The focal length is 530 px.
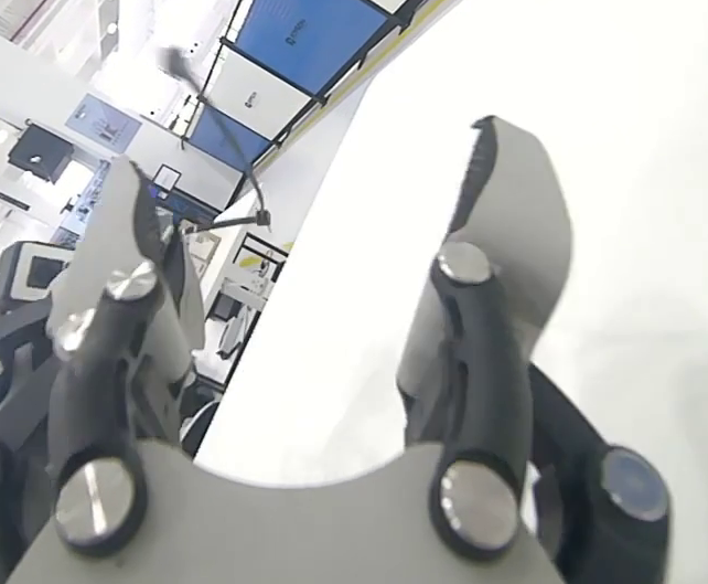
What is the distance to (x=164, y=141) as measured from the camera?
4.890m

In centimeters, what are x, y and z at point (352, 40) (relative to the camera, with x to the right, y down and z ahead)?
(2.5, -172.0, 309.8)

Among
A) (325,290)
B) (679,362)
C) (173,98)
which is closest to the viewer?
(679,362)

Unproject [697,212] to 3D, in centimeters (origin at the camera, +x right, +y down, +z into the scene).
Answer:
(12.6, -3.2, 19.4)

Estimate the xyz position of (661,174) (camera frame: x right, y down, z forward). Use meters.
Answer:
(0.127, -0.051, 0.212)

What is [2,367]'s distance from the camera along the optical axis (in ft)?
0.558

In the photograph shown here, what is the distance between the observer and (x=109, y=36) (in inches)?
213.69

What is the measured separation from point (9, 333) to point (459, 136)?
321 mm

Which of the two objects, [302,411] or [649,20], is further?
[302,411]

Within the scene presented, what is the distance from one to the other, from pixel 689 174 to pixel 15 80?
5631 mm

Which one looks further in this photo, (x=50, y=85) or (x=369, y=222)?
(x=50, y=85)

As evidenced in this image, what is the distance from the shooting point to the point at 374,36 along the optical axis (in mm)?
3024

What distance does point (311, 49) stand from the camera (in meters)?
3.288

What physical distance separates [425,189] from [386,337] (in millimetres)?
120

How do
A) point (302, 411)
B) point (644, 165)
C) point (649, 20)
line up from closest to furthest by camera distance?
point (644, 165) → point (649, 20) → point (302, 411)

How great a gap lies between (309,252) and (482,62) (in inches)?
11.09

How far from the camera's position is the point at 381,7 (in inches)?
109.82

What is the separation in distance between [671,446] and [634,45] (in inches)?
7.55

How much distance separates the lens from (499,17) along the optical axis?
40.0 centimetres

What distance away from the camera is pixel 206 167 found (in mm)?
5120

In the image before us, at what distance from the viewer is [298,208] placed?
334.5cm

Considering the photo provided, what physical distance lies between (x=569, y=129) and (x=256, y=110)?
435.4 cm

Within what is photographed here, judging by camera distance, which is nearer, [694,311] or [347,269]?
[694,311]
